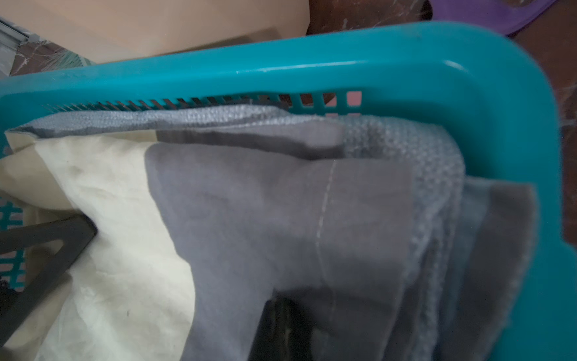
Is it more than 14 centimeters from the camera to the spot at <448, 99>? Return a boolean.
False
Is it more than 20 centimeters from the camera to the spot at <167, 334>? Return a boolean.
False
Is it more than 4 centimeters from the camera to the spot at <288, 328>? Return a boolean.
True
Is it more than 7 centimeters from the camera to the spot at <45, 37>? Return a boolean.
True
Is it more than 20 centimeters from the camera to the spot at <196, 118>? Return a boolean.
False
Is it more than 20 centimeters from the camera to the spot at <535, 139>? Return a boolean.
False
